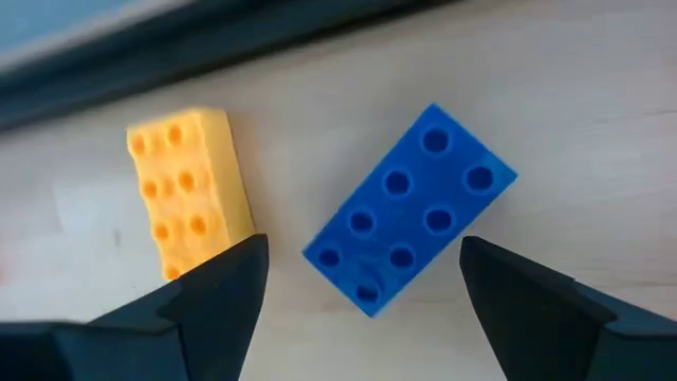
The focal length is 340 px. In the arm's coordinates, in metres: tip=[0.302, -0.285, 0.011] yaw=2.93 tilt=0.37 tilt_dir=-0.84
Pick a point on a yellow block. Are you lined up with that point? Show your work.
Yellow block: pixel (189, 191)
Where the gripper would land: (371, 246)
Gap right in the image ≈ -0.068 m
Gap up in the image ≈ 0.014 m
Image right, in the arm's axes = (cos(yaw), sin(yaw)) = (cos(2.93), sin(2.93)) = (-0.978, 0.210)
Image up, in the arm's axes = (-sin(yaw), cos(yaw)) = (-0.210, -0.978)
Move = gap right × image right + gap up × image up = -0.068 × (-0.978, 0.210) + 0.014 × (-0.210, -0.978) = (0.064, -0.028) m
Target = tip + move = (0.302, -0.285) + (0.064, -0.028) = (0.366, -0.313) m
Length of the move = √(0.064² + (-0.028)²) = 0.070 m
Lined up (within 0.02 m)? 0.070 ≥ 0.02, so no
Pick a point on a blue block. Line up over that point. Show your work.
Blue block: pixel (410, 207)
Where the gripper would land: (371, 246)
Gap right in the image ≈ 0.012 m
Gap up in the image ≈ 0.014 m
Image right, in the arm's axes = (cos(yaw), sin(yaw)) = (cos(2.93), sin(2.93)) = (-0.978, 0.210)
Image up, in the arm's axes = (-sin(yaw), cos(yaw)) = (-0.210, -0.978)
Move = gap right × image right + gap up × image up = 0.012 × (-0.978, 0.210) + 0.014 × (-0.210, -0.978) = (-0.015, -0.011) m
Target = tip + move = (0.302, -0.285) + (-0.015, -0.011) = (0.287, -0.296) m
Length of the move = √((-0.015)² + (-0.011)²) = 0.019 m
Lined up to begin with (within 0.02 m)? 0.019 < 0.02, so yes
